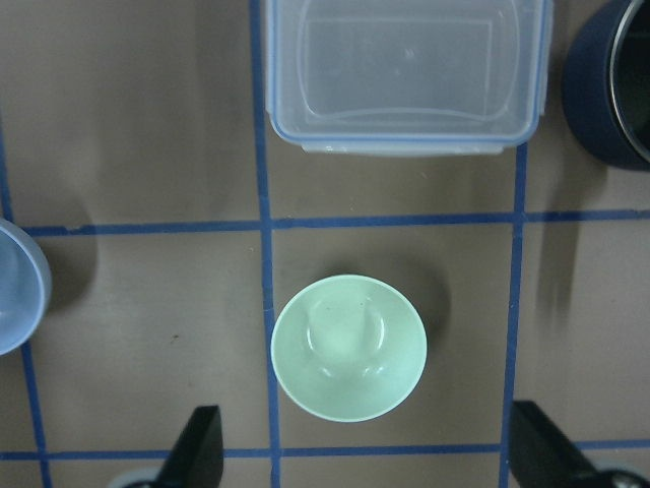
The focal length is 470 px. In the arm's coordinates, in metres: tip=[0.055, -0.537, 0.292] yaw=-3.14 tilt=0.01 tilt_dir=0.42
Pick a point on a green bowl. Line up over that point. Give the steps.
Green bowl: pixel (348, 343)
Where the gripper would land: (345, 278)
Gap right in the picture ≈ 0.003 m
Gap up in the picture ≈ -0.075 m
Picture right, in the arm's axes = (cos(yaw), sin(yaw)) = (cos(-3.14), sin(-3.14)) = (-1.000, -0.002)
Picture up, in the arm's axes = (-sin(yaw), cos(yaw)) = (0.002, -1.000)
Move = gap right · picture right + gap up · picture up = 0.003 · (-1.000, -0.002) + (-0.075) · (0.002, -1.000) = (-0.003, 0.075) m
Target = tip + move = (0.055, -0.537) + (-0.003, 0.075) = (0.052, -0.462) m
Distance to move = √((-0.003)² + 0.075²) = 0.075 m
Lined up to begin with (within 0.02 m)? 0.075 ≥ 0.02, so no
